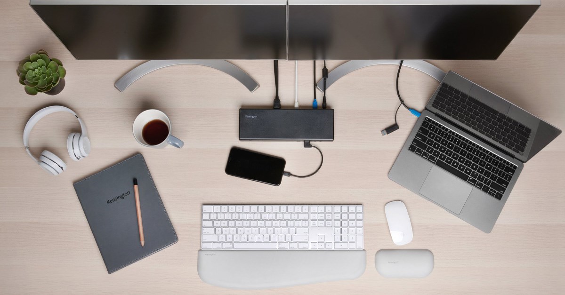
- Tell me the width of the laptop at x=469, y=151 in the real world. Use centimetres. Digits only.
= 32.0
- Tell me the width of the gray notebook at x=122, y=212 in the real world. Use centimetres. Digits only.
= 19.6
- Please tell me how long the black docking station at x=286, y=124 is. Use centimetres. Digits only.
= 24.5
